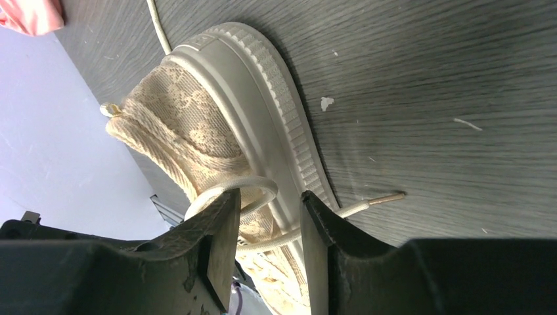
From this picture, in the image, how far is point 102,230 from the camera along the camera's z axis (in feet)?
2.185

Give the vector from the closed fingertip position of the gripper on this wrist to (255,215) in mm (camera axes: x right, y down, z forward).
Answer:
(-8, 12, 5)

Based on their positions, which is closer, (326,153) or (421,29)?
(421,29)

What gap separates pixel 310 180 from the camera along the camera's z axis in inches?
6.66

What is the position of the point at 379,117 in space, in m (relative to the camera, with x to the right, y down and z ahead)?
(0.048, -0.020, 0.130)

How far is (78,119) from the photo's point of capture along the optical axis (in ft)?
2.005

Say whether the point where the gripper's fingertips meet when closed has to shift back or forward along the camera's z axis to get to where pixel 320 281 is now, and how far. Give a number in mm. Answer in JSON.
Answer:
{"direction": "back", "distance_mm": 66}

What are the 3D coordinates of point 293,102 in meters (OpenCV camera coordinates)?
(0.010, -0.031, 0.152)

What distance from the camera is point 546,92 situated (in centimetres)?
8.4

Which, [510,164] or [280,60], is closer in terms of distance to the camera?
[510,164]

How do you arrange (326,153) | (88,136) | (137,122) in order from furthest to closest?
(88,136) → (326,153) → (137,122)

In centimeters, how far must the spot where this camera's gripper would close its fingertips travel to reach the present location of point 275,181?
0.9

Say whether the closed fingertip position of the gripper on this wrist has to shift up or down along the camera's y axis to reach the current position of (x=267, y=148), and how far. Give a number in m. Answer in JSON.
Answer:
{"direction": "up", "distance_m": 0.024}

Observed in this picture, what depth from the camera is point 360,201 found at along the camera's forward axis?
0.550 feet

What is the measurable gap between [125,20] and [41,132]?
45.8cm

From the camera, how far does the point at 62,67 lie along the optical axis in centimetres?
58.2

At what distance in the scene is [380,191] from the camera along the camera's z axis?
0.154m

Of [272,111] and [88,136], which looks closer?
[272,111]

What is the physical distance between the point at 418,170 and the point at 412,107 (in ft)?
0.101

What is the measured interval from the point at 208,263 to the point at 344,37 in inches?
4.10

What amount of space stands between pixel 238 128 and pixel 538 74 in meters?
0.111

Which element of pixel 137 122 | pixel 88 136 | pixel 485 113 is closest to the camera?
pixel 485 113

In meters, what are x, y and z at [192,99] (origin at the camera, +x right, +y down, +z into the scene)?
(-0.039, -0.029, 0.135)

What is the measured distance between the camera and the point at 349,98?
13.6 centimetres

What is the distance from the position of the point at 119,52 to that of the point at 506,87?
36.6 cm

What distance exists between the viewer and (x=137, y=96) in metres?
0.131

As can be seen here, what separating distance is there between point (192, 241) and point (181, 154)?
6.4 cm
